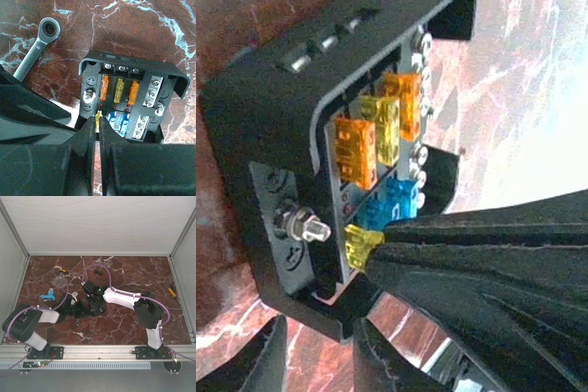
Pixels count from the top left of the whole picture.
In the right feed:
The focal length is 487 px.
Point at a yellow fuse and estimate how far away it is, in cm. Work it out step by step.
Position in the image: (358, 246)
Endpoints: (355, 269), (365, 229)
Size in the image = sqrt((365 - 355)^2 + (269 - 229)^2) = 41 px
Real size ≈ 1.3 cm
Distance = focal length * real size / size in the image = 487 * 1.3 / 41 = 15.4 cm
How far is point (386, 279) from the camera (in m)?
0.139
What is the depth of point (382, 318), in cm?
28.1
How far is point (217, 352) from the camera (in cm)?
15.5
